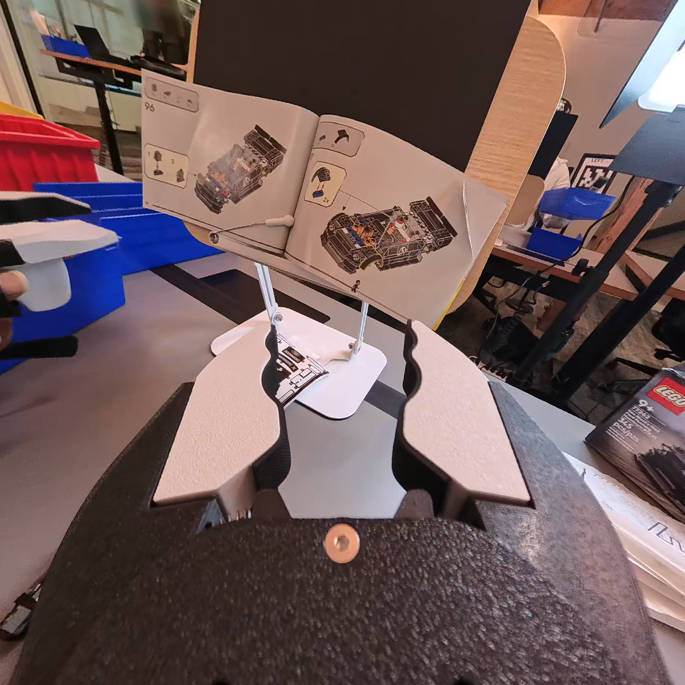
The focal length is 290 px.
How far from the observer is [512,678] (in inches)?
1.45

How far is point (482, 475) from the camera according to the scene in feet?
0.21

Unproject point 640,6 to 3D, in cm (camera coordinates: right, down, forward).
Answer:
(407.9, -460.1, 393.2)

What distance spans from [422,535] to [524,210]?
5.500 ft

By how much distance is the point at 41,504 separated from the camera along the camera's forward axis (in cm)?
22.3

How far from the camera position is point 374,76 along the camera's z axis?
24.1 cm

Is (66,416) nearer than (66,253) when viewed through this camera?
No

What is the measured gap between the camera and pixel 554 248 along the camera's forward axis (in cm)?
135.4

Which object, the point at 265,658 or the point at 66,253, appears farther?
the point at 66,253

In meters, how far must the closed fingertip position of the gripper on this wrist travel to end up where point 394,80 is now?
0.23

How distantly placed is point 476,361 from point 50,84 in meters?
6.97

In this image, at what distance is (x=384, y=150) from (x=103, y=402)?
1.206ft

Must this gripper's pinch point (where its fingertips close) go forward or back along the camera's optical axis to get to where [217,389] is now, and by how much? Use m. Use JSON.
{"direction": "back", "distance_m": 0.057}

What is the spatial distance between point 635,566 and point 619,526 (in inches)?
1.13

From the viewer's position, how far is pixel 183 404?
82 millimetres

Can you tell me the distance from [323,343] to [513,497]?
39.5 centimetres

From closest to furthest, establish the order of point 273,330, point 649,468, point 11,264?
point 273,330 → point 11,264 → point 649,468

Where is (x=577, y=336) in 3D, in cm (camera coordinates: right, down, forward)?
(186.9, -4.4, 228.6)

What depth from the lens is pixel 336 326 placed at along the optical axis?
50.7 cm

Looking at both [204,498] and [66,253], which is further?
[66,253]

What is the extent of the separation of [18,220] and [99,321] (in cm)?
23.1

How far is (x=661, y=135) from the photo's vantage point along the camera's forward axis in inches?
15.38

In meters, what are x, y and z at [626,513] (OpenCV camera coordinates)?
(0.282, 0.170, 0.286)

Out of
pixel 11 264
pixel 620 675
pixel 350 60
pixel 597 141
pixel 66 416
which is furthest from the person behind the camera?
pixel 597 141

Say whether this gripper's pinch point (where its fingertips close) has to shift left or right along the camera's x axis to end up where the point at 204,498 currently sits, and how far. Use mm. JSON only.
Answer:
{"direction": "left", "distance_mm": 29}

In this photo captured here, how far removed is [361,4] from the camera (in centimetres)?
23.4

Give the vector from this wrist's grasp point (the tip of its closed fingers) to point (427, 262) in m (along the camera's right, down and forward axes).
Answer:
(0.072, -0.059, 0.099)
